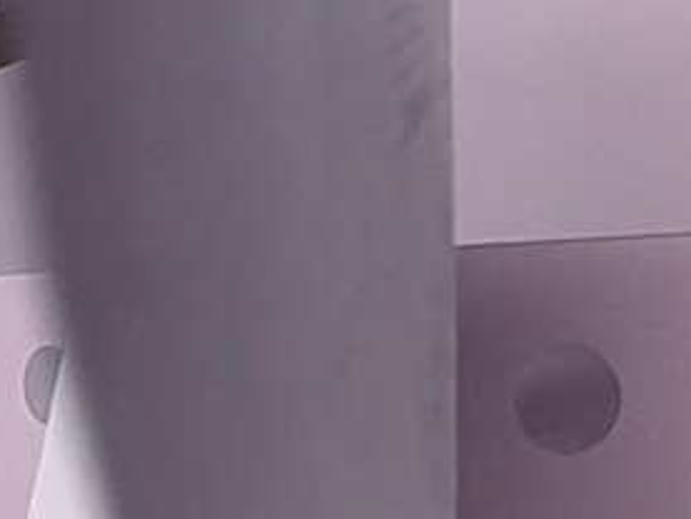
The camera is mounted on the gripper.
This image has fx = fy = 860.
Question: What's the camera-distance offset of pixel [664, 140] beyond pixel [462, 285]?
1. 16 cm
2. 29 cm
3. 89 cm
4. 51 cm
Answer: 2.

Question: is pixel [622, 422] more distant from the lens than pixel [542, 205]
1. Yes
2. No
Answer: 2.

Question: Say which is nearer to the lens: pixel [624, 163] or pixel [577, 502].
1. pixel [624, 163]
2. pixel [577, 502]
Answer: 2.

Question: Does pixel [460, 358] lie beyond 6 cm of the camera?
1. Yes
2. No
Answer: 1.

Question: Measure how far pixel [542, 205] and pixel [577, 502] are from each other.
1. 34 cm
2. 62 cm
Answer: 1.

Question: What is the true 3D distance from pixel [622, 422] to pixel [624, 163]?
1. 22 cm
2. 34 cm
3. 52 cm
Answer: 2.

